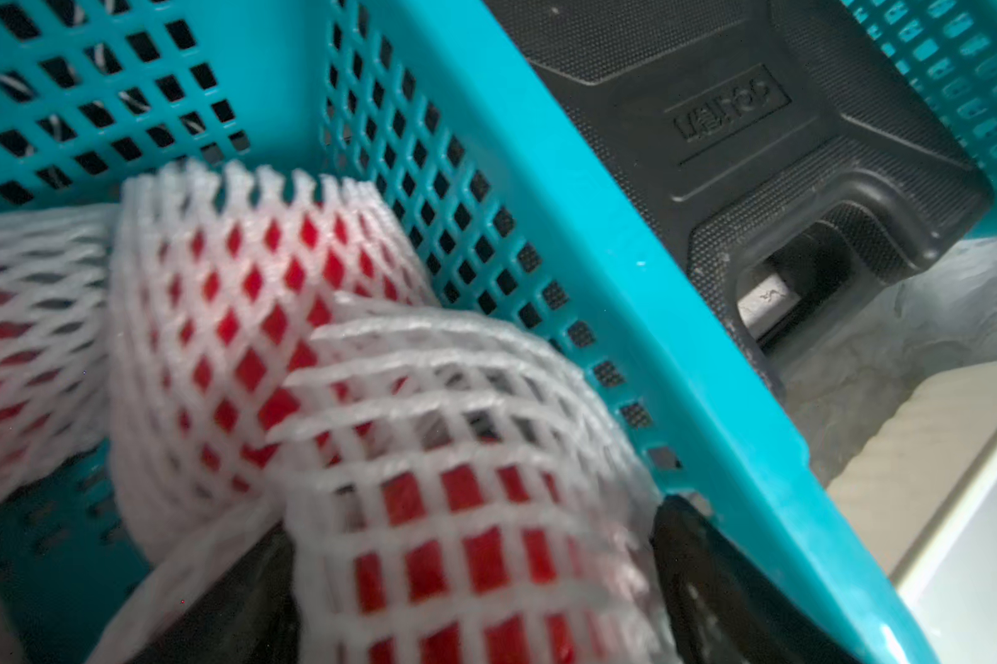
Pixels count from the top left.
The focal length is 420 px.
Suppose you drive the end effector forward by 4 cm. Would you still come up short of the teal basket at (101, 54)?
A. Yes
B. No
A
